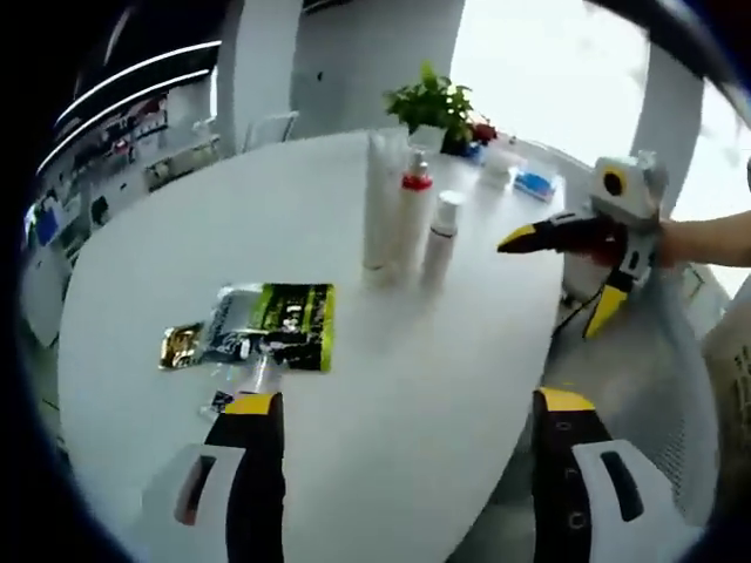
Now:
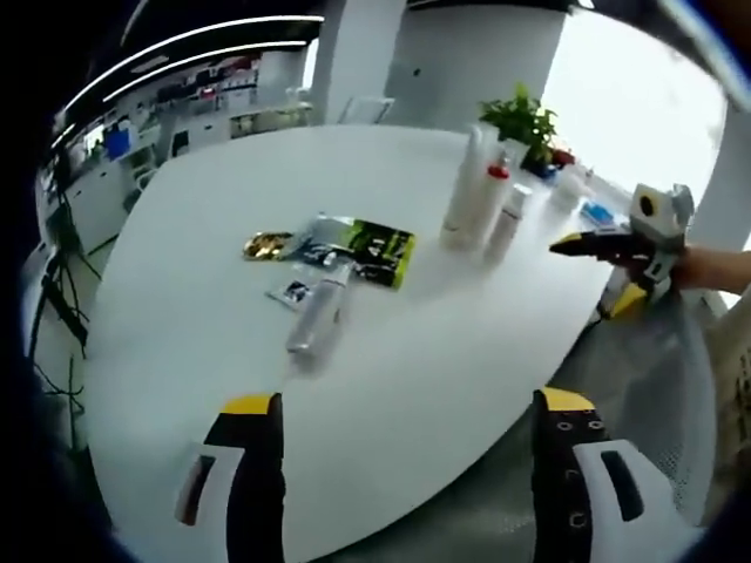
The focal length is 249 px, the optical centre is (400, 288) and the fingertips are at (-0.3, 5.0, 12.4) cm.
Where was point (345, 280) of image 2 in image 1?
[264, 383]
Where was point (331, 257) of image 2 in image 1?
[246, 347]
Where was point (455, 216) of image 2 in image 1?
[375, 254]
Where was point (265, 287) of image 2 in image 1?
[194, 401]
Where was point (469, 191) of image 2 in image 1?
[386, 218]
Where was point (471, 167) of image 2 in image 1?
[380, 189]
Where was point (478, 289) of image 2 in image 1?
[424, 329]
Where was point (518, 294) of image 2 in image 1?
[470, 321]
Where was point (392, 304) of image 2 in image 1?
[327, 387]
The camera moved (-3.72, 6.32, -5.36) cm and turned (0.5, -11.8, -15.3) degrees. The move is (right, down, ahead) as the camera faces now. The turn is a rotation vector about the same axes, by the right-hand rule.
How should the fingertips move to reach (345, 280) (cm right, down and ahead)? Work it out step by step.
Match in image 1: (264, 383)
Lens distortion: too large to triangulate
Depth ≈ 24.8 cm
Right of the camera = (x - centre x) * depth / focal length = (345 - 400) * 24.8 / 249 = -5.5 cm
Down from the camera = (y - centre y) * depth / focal length = (280 - 288) * 24.8 / 249 = -0.8 cm
Offset = (right, down, depth) - fingertips = (-5.5, -0.8, 24.8) - (-0.3, 5.0, 12.4) = (-5.2, -5.8, 12.4) cm
Would closing now pinch that exact spot? no
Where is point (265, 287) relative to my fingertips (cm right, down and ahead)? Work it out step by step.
Match in image 1: (194, 401)
Lens distortion: too large to triangulate
Depth ≈ 25.3 cm
Right of the camera ≈ -15.3 cm
Down from the camera ≈ 0.0 cm
Offset = (right, down, depth) - fingertips = (-15.3, 0.0, 25.3) - (-0.3, 5.0, 12.4) = (-15.0, -5.0, 12.9) cm
Would closing now pinch that exact spot? no
